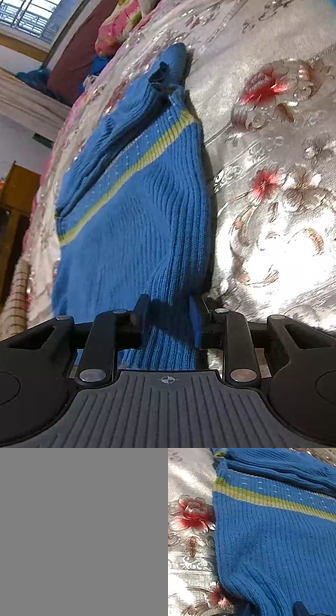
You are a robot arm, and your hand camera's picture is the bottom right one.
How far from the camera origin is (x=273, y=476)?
29.7 cm

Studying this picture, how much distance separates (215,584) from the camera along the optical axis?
0.530ft

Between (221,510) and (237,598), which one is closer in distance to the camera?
(237,598)

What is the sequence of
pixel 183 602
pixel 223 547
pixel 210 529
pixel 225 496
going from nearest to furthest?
pixel 183 602
pixel 223 547
pixel 210 529
pixel 225 496

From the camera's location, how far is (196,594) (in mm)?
150

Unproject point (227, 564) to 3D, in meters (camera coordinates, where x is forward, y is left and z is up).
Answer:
(0.166, 0.021, -0.027)

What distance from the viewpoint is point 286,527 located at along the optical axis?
9.11 inches

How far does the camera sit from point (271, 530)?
22.0 cm

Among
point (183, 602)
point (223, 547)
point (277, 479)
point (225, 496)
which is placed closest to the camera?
point (183, 602)

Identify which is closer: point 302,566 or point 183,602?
point 183,602

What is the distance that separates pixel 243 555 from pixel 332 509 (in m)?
0.198

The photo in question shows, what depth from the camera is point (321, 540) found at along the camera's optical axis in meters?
0.236

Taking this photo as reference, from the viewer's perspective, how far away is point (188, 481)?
23.6 cm

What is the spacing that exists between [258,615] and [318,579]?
0.279ft

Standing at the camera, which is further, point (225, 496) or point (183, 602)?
point (225, 496)

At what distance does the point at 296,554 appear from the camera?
20.8 cm

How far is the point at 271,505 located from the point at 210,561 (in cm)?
12.3

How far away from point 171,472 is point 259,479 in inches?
4.92

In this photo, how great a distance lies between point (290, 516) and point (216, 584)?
0.436 feet

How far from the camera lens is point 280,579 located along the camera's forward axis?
0.590 feet

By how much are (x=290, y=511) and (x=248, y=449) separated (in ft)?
0.424

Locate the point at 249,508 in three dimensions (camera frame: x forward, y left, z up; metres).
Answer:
(0.237, 0.003, 0.028)

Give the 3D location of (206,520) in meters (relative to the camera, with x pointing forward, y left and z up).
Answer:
(0.206, 0.047, 0.012)
